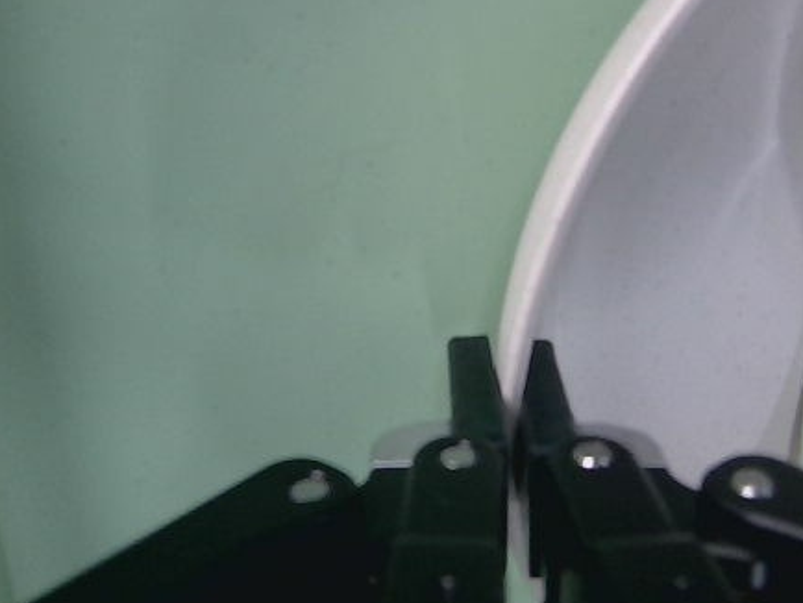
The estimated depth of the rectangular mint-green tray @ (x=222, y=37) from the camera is fourteen centimetres.
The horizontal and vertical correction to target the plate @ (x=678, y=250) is four centimetres right and two centimetres up.
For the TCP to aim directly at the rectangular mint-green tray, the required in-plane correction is five centimetres left and six centimetres up.
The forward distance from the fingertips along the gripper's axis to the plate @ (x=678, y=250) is three centimetres.
